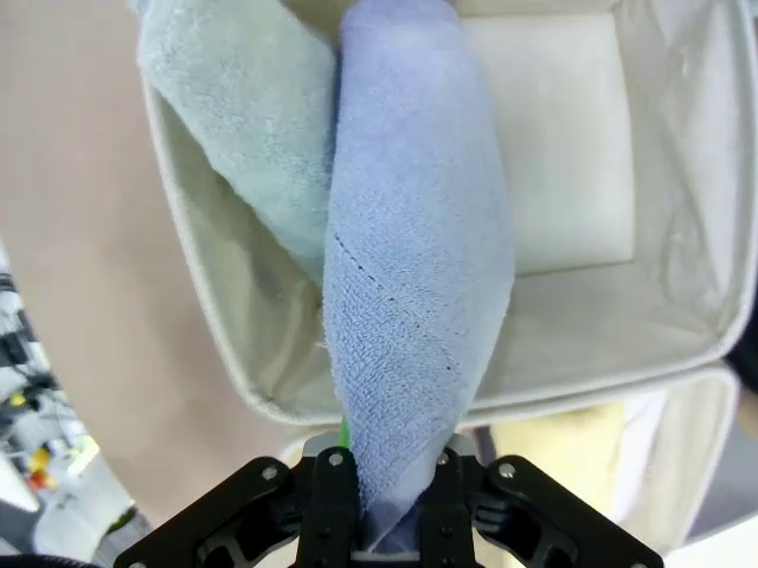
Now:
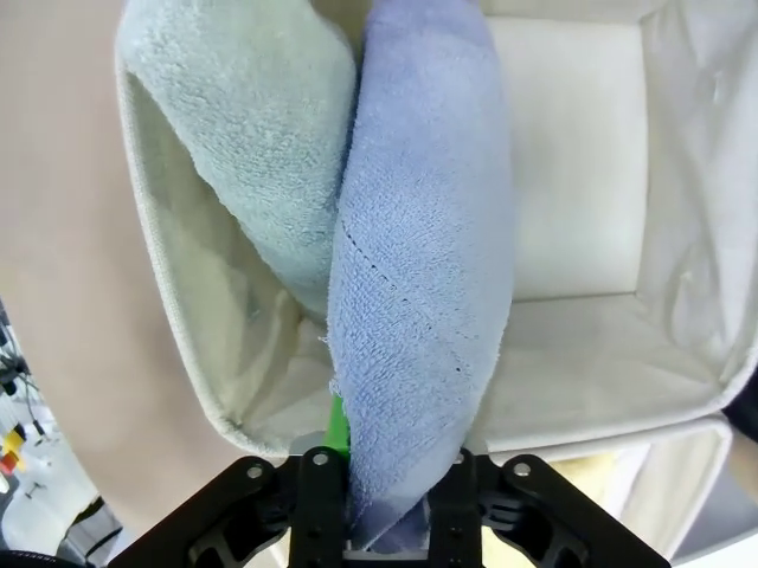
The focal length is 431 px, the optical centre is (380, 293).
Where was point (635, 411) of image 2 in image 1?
[637, 362]
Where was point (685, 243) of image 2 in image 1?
[672, 207]
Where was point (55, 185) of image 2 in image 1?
[78, 198]
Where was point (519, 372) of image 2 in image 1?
[526, 336]
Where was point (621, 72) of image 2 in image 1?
[599, 55]
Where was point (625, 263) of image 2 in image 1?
[621, 233]
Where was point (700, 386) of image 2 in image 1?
[698, 337]
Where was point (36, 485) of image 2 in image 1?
[67, 496]
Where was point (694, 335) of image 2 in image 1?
[689, 292]
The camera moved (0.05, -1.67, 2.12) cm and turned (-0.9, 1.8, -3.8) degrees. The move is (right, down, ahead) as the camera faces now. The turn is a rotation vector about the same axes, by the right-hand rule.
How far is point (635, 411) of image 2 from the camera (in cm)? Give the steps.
Same point in image 1: (637, 362)
Lens distortion: too large to triangulate
Estimated depth ≈ 18.6 cm
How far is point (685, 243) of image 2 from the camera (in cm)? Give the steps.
Same point in image 1: (672, 207)
Lens distortion: too large to triangulate
Estimated depth ≈ 21.5 cm
